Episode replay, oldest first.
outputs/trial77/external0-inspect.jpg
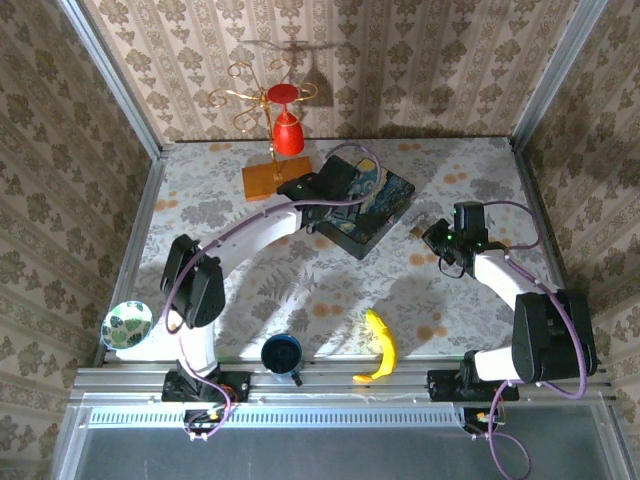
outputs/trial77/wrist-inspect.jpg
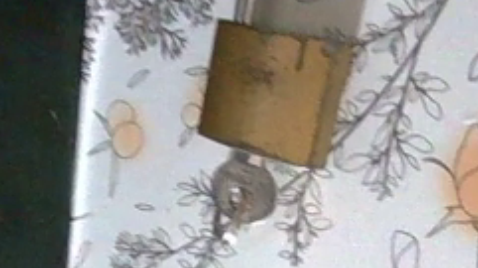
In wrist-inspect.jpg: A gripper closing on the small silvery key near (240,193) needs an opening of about 1.7 cm.
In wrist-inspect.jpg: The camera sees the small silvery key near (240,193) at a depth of 17.8 cm.
